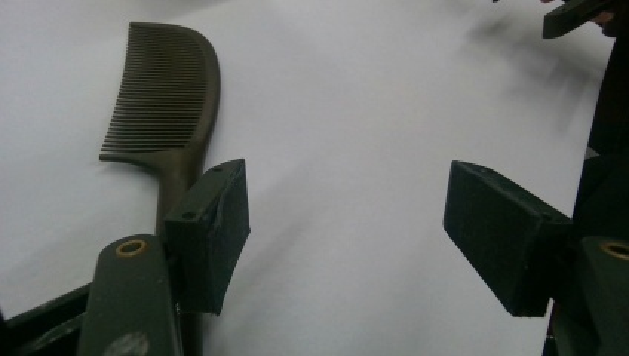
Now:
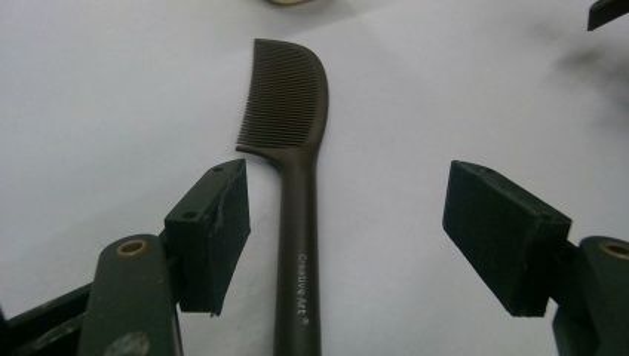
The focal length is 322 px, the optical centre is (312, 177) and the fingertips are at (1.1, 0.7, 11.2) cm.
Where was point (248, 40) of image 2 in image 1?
[122, 25]
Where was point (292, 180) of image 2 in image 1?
[171, 188]
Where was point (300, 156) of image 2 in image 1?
[182, 159]
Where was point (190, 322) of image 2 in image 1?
out of view
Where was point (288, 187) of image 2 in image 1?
[165, 196]
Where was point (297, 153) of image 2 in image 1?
[179, 156]
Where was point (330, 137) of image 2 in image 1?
[222, 132]
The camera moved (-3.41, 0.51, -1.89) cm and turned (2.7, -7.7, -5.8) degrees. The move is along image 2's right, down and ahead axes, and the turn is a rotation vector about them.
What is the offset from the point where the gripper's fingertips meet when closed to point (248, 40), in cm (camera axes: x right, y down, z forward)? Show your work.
Match in image 1: (122, 25)
Lens distortion: small
With the camera's turn undone = (122, 25) rotated by (-2.7, 7.7, 5.8) degrees = (193, 37)
Disparity in x = 193 − 248 = -55 px
Pixels from centre = 193 − 312 = -119 px
Depth = (focal length × move right − pixels from centre × move ahead) / disparity = (322 × (-3.41) − (-119) × (-1.89)) / (-55) = (-1098.02 − 224.91) / (-55) = -1322.93 / (-55) = 24.1 cm
Right of the camera = (x − centre x) × depth / focal length = (248 − 312) × 24.1 / 322 = -4.8 cm
Down from the camera = (y − centre y) × depth / focal length = (40 − 177) × 24.1 / 322 = -10.3 cm
From the fingertips = (right, down, depth) − fingertips = (-4.8, -10.3, 24.1) − (1.1, 0.7, 11.2) = (-5.9, -11.0, 12.9) cm
Between the fingers? no
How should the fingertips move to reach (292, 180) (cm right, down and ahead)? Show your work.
Match in image 1: (171, 188)
Lens distortion: small
With the camera's turn undone = (171, 188) rotated by (-2.7, 7.7, 5.8) degrees = (219, 191)
Disparity in x = 219 − 292 = -73 px
Pixels from centre = 219 − 312 = -93 px
Depth = (focal length × move right − pixels from centre × move ahead) / disparity = (322 × (-3.41) − (-93) × (-1.89)) / (-73) = (-1098.02 − 175.77) / (-73) = -1273.79 / (-73) = 17.4 cm
Right of the camera = (x − centre x) × depth / focal length = (292 − 312) × 17.4 / 322 = -1.1 cm
Down from the camera = (y − centre y) × depth / focal length = (180 − 177) × 17.4 / 322 = 0.2 cm
From the fingertips = (right, down, depth) − fingertips = (-1.1, 0.2, 17.4) − (1.1, 0.7, 11.2) = (-2.2, -0.5, 6.2) cm
Between the fingers? no
